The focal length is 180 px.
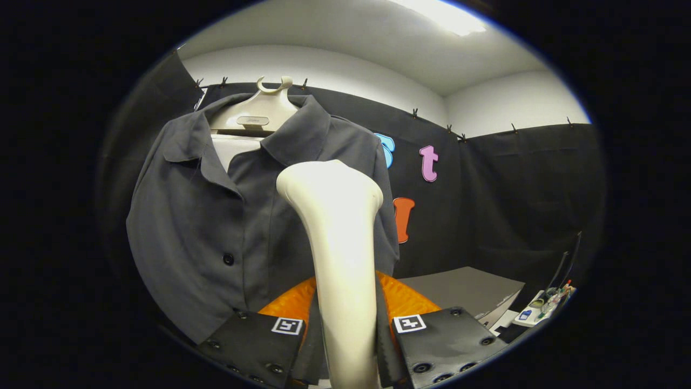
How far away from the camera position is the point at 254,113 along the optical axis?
0.21 m

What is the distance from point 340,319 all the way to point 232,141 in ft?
0.80

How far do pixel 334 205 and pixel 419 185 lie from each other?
3.707 feet

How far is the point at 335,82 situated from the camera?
1.41 m

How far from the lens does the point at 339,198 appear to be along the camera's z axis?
0.12 meters

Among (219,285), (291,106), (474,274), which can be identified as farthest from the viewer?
(474,274)

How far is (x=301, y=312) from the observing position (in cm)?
8.0

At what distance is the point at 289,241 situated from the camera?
0.614 ft

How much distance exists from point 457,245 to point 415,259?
46.3 cm

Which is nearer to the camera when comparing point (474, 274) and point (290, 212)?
point (290, 212)

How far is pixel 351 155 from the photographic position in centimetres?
23.0

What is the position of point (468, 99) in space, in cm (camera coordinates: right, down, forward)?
(167.1, -166.1, 165.0)

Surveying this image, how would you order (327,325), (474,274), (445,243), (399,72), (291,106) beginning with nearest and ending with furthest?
(327,325) → (291,106) → (474,274) → (445,243) → (399,72)

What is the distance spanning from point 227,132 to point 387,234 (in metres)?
0.28

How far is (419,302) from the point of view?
8.6 centimetres

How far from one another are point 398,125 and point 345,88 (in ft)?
2.89

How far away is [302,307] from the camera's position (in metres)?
0.09

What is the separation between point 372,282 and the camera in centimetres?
10.1

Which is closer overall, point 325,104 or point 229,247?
point 229,247

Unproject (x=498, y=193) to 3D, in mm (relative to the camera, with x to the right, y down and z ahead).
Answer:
(1140, -70, 1004)

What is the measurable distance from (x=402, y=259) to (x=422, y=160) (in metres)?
0.80

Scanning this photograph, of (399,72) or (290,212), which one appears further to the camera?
(399,72)

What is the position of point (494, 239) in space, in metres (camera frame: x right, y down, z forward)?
(1.076, 0.324, 0.959)
